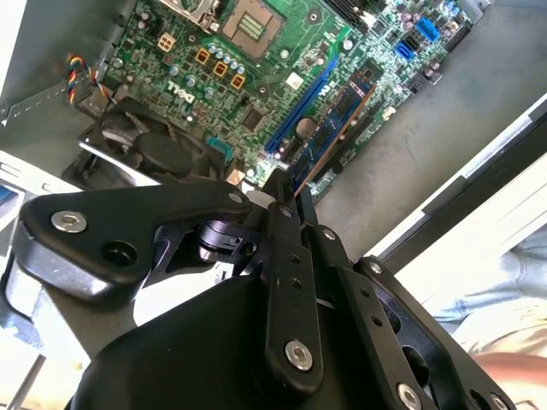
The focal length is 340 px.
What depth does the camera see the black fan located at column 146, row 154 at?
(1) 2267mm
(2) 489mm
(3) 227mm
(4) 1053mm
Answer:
(3) 227mm
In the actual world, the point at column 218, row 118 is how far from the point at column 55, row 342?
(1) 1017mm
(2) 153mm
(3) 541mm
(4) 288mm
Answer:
(4) 288mm
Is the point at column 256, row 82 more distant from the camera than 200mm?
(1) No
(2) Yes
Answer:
(2) Yes
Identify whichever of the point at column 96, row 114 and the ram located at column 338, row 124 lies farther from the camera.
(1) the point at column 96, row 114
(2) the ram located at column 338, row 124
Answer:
(1) the point at column 96, row 114
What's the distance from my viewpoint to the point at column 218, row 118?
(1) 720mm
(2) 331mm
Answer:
(2) 331mm
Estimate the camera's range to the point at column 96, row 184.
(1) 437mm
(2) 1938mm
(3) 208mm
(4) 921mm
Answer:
(3) 208mm
